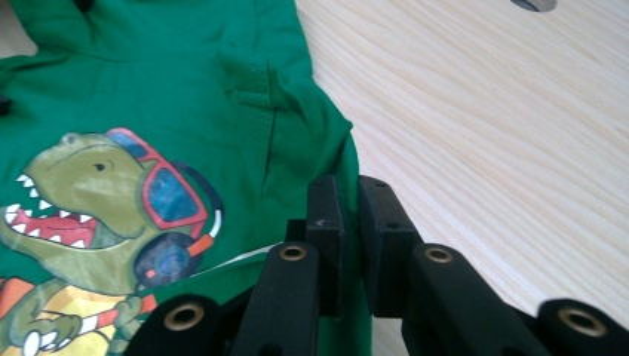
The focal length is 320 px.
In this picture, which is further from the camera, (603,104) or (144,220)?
(603,104)

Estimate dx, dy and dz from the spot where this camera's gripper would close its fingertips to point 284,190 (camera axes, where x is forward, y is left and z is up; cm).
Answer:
(6.2, 2.5, 0.0)

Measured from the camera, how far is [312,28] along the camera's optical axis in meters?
0.24

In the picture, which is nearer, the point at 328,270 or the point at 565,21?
the point at 328,270

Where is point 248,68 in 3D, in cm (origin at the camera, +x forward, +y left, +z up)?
(19.6, 4.0, 6.6)

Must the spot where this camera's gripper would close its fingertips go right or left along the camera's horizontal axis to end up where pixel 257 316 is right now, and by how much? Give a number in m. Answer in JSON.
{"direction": "left", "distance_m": 0.018}

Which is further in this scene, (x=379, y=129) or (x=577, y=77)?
(x=577, y=77)

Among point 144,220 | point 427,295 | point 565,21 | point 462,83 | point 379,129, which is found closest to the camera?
point 427,295

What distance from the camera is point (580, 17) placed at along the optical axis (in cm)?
28.0

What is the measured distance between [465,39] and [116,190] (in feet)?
0.87

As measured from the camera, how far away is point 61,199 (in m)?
0.17

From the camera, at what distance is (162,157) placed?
180 mm

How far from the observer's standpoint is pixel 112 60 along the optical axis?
0.673 ft

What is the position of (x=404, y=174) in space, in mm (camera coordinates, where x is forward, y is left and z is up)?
(192, -54, 2)

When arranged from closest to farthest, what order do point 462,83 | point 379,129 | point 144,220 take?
point 144,220 → point 379,129 → point 462,83

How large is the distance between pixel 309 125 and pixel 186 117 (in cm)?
7.7

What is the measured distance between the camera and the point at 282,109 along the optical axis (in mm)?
186

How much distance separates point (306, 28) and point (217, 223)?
0.523 ft

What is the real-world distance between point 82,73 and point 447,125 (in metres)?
0.23

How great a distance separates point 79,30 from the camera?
0.20 m

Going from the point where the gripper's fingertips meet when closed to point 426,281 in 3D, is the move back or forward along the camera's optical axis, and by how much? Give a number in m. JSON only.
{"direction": "back", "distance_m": 0.051}

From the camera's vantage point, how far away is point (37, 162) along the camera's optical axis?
0.17 metres

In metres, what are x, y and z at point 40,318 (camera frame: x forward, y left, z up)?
(0.141, 0.120, -0.062)

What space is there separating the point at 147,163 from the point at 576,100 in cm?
29.3

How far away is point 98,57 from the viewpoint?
0.669 ft

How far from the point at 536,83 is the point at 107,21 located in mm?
306

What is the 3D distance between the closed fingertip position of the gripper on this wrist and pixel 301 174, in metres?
0.06
